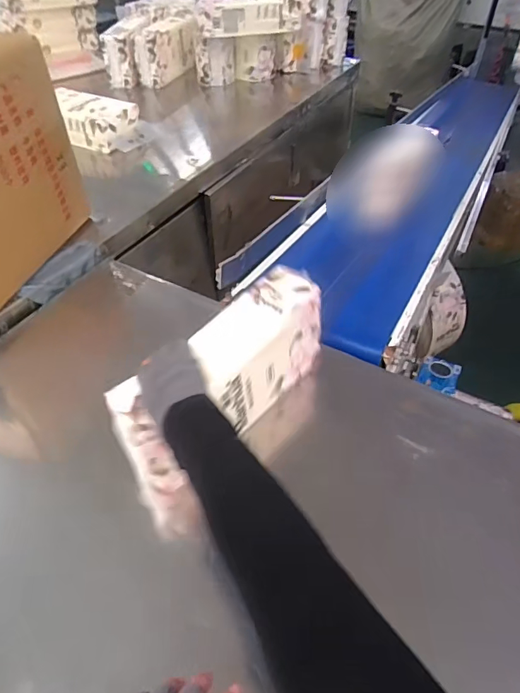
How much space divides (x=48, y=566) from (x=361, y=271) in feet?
2.484

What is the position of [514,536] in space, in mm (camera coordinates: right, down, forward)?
(327, 245, 598)

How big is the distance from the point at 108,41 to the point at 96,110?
45.0 cm

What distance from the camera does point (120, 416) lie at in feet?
1.824

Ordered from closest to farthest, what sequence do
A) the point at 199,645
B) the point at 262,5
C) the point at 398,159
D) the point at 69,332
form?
1. the point at 199,645
2. the point at 69,332
3. the point at 398,159
4. the point at 262,5

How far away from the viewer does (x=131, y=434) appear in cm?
55.5

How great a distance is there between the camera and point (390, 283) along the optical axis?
0.950 m

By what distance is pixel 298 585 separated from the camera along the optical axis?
318mm

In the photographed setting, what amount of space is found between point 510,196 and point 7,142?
208.5 centimetres

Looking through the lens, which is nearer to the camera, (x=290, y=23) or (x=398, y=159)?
(x=398, y=159)

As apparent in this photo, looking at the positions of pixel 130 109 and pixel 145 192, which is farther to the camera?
pixel 130 109

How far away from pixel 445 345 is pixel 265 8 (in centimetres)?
121.6

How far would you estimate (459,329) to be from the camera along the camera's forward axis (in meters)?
1.540

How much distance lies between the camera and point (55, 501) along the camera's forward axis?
65.1 cm

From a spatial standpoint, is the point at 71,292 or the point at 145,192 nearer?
the point at 71,292

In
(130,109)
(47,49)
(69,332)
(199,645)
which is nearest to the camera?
(199,645)

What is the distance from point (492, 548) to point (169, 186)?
98.2cm

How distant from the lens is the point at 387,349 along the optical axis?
0.809 metres

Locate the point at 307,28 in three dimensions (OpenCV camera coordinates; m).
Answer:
(0.165, -1.099, 1.604)

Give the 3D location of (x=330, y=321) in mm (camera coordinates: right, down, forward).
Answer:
(132, -47, 872)

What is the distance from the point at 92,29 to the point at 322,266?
158.3 cm

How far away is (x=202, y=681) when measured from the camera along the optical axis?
1.262 feet

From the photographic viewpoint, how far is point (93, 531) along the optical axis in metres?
0.626
